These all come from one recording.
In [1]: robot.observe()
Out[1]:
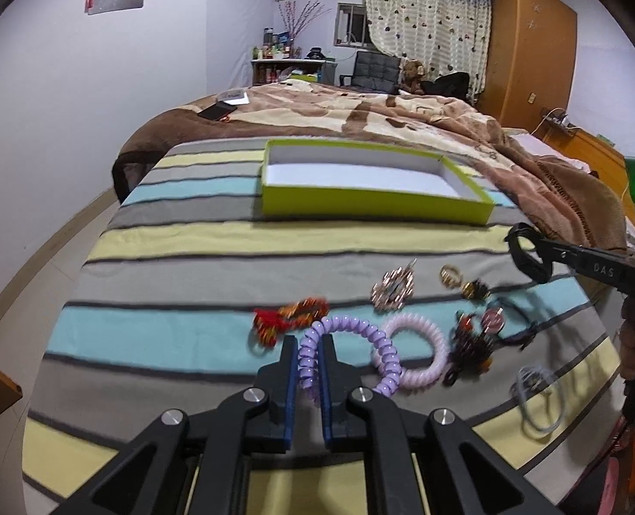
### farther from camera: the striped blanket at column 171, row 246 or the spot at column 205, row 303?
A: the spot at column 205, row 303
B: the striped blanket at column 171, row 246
B

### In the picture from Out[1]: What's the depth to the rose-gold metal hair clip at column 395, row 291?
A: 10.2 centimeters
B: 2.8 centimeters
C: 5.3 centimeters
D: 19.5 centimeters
D

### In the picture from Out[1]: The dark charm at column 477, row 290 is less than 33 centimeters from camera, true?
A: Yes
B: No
A

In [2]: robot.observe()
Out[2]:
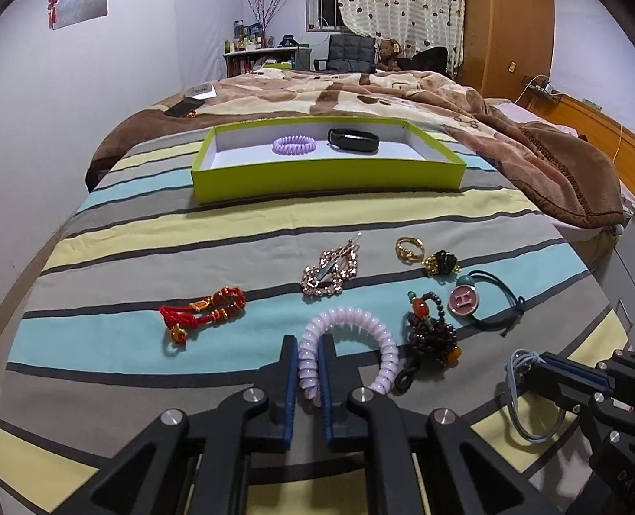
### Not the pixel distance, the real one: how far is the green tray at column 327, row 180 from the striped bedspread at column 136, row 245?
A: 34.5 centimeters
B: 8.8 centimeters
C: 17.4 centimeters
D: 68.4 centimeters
C

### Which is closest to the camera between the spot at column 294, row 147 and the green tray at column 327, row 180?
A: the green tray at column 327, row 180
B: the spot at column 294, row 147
A

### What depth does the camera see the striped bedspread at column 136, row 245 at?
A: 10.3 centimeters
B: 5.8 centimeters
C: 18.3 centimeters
C

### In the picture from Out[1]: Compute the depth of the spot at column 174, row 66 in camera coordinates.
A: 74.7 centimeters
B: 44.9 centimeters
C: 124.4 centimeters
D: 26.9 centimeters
C

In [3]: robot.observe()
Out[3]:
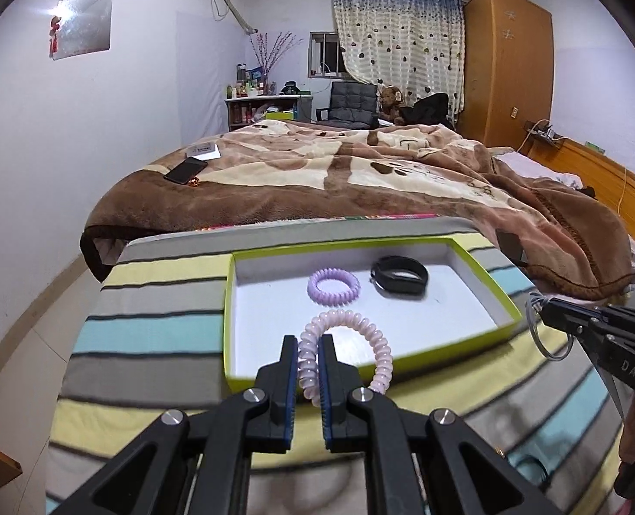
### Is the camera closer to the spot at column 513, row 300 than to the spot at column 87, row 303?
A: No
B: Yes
B

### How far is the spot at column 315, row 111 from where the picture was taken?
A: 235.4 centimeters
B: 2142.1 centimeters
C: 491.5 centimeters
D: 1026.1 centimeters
A

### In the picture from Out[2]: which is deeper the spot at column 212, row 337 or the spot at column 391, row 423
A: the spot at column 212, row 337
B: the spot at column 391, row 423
A

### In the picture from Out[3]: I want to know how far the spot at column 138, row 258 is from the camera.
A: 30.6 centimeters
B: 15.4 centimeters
A

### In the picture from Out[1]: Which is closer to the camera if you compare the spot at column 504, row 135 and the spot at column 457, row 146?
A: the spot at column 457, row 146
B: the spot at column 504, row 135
A

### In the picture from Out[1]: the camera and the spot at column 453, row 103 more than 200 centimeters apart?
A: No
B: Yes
A

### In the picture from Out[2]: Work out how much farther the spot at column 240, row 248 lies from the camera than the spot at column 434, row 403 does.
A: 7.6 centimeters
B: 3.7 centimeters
A

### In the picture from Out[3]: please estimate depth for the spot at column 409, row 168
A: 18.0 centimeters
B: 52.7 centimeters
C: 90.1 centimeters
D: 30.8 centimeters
C

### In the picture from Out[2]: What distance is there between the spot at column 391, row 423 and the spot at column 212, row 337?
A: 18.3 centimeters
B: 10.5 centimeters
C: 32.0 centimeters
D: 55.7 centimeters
B

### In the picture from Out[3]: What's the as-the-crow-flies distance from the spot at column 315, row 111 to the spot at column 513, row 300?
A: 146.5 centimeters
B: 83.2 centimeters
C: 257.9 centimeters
C

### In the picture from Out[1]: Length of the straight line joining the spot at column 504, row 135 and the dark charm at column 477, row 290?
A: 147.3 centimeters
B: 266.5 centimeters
A

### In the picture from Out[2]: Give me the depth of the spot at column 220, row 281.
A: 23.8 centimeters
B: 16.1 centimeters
B

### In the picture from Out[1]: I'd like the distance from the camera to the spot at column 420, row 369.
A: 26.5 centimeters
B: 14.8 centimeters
B

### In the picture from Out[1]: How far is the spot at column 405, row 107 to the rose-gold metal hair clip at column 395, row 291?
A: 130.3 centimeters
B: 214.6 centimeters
A

